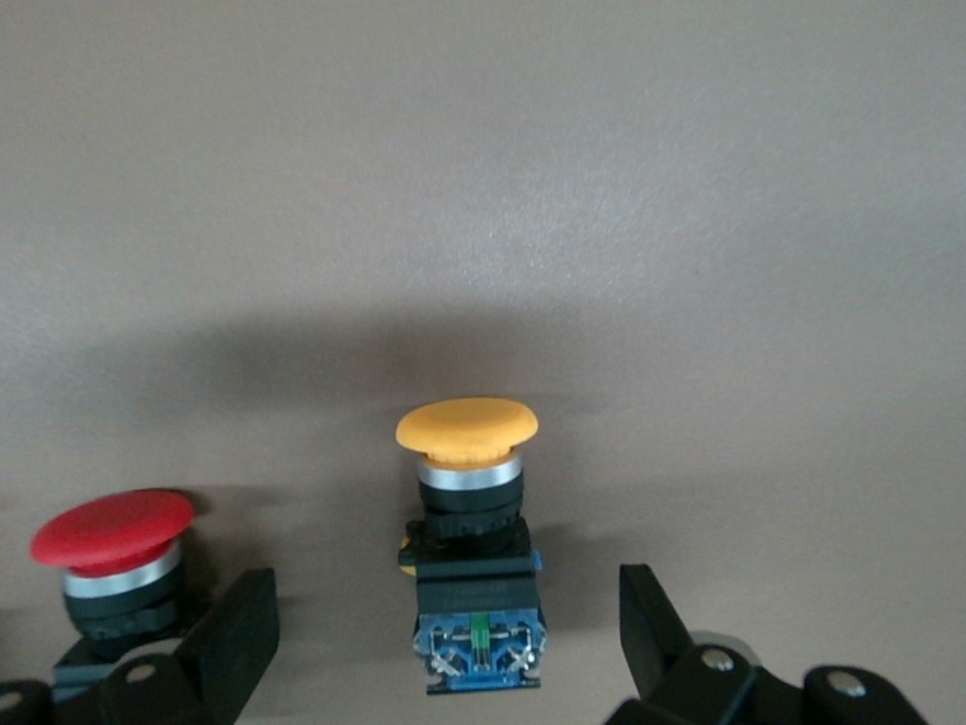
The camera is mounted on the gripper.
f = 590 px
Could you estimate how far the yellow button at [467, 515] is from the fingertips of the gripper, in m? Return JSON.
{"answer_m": 0.019}
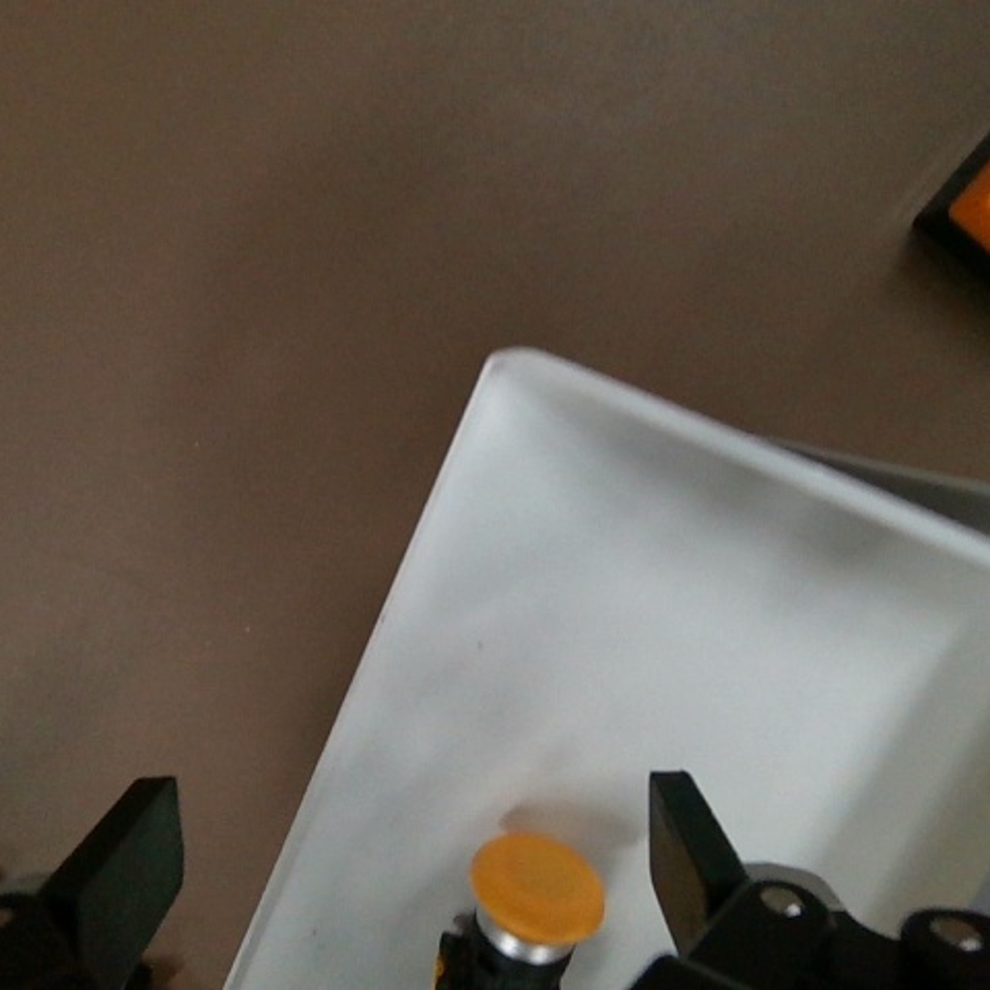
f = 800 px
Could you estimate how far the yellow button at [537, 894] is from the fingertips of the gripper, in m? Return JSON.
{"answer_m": 0.077}
